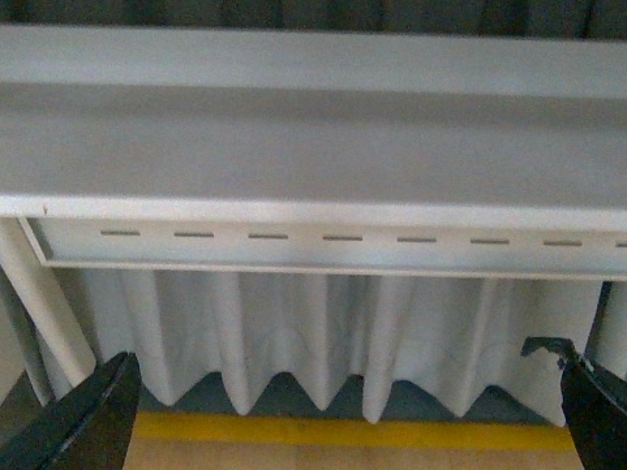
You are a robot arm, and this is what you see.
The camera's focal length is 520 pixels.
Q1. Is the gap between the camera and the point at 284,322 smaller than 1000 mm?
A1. yes

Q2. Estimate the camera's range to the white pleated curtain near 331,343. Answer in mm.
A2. approximately 728 mm

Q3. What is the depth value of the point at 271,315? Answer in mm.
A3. approximately 747 mm

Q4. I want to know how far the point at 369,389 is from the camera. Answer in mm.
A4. approximately 756 mm

